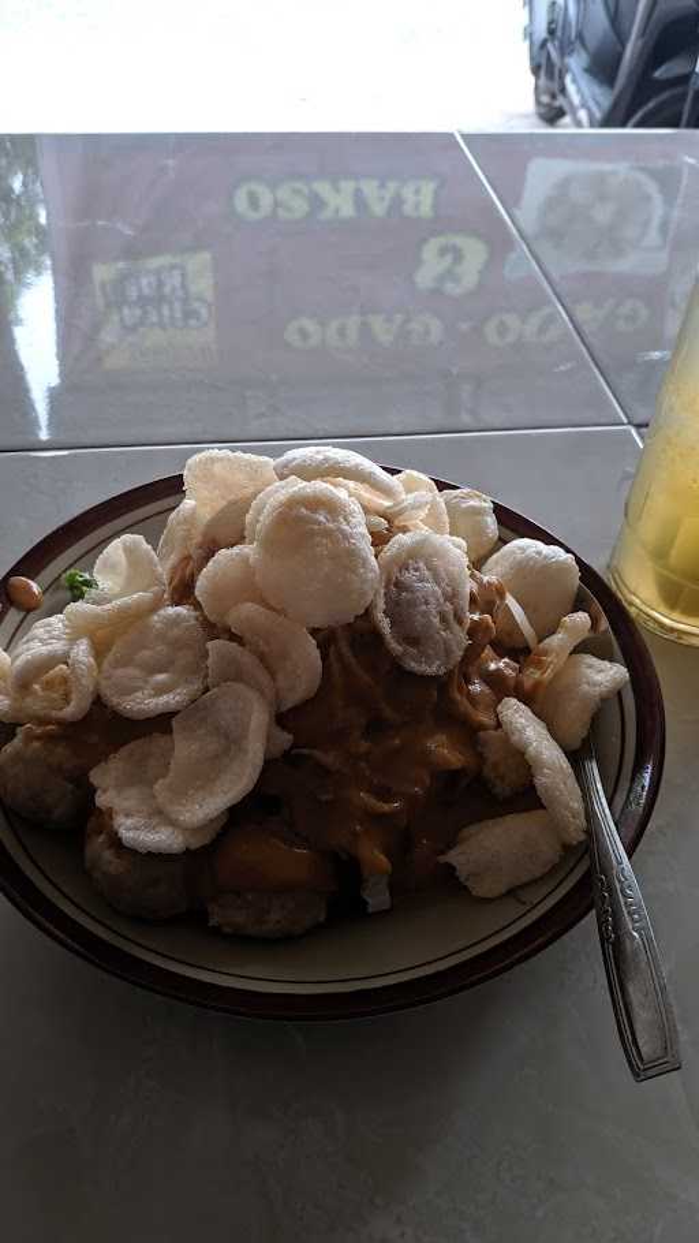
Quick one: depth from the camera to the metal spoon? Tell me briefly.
Somewhere near 516 mm.
